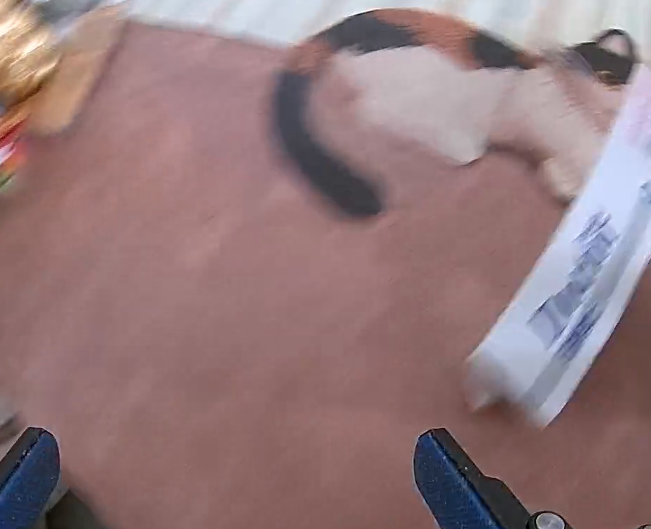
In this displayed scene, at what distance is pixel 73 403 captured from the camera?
22.6cm

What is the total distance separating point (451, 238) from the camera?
21.6 cm

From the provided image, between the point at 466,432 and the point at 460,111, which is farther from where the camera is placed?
the point at 460,111

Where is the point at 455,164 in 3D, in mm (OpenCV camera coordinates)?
(72, -54, 226)

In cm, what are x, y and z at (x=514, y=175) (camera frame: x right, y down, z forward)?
(10.5, -4.9, 21.9)

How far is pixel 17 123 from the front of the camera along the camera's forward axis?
0.958 feet

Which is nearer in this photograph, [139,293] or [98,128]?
[139,293]

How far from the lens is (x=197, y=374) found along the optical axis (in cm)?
21.8

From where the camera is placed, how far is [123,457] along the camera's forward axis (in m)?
0.21

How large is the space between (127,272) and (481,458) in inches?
8.83

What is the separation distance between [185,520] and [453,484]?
0.17 metres

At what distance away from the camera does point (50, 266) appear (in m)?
0.26

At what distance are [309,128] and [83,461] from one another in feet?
0.81

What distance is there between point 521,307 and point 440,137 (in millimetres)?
109

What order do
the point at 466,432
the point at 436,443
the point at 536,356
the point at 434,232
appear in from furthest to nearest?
the point at 434,232 → the point at 466,432 → the point at 536,356 → the point at 436,443

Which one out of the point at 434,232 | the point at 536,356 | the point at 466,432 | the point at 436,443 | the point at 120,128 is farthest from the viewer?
the point at 120,128

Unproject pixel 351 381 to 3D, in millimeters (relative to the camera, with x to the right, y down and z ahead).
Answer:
(14, 56, 204)

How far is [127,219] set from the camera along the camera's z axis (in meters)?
0.26

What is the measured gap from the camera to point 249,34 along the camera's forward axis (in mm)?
280

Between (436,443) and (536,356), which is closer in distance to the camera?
(436,443)

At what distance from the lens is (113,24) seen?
311 millimetres

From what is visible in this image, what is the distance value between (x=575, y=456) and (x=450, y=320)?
0.10m

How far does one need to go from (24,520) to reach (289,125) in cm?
23.7
